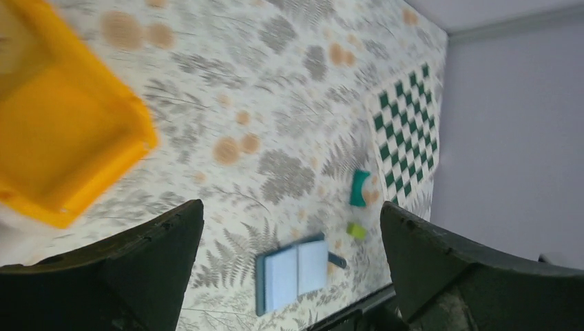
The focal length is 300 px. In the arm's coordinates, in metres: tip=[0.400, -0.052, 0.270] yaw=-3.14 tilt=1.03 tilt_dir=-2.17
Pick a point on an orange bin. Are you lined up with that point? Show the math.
Orange bin: at (78, 134)
Going straight down, the gripper lands at: (137, 170)
Offset right in the image ≈ -0.055 m
Offset up in the image ≈ 0.039 m
Image right, in the arm's axes = (cos(yaw), sin(yaw)) = (cos(-3.14), sin(-3.14)) = (-1.000, -0.002)
Image up, in the arm's axes = (-sin(yaw), cos(yaw)) = (0.002, -1.000)
Move = offset right × image right + offset up × image up = -0.055 × (-1.000, -0.002) + 0.039 × (0.002, -1.000) = (0.055, -0.039) m
New position = tip + move = (0.400, -0.052) + (0.055, -0.039) = (0.455, -0.091) m
Length of the move = √(0.055² + (-0.039)²) = 0.067 m
Lined up (within 0.02 m)? 0.067 ≥ 0.02, so no
